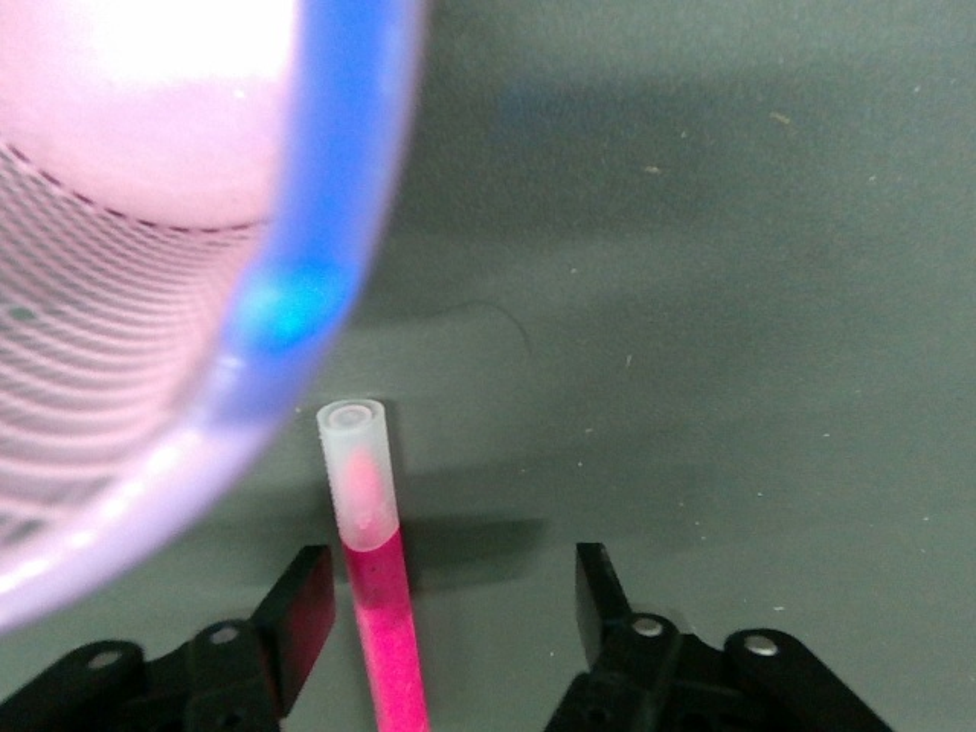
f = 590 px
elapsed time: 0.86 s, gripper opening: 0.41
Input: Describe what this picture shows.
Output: A bright pink marker-like stick with a translucent whitish end lies on a dark grey-green surface between two black gripper fingers, with part of a pale pink and blue-rimmed container at the upper left.
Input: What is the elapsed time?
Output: 0.86 s
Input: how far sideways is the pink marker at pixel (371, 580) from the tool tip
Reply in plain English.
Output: The side-to-side move that centers the gripper on the pink marker at pixel (371, 580) is 2.2 cm left.
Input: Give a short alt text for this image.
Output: Gripper over pink marker beside a container
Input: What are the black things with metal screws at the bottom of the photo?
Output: They are the fingers of a gripper.
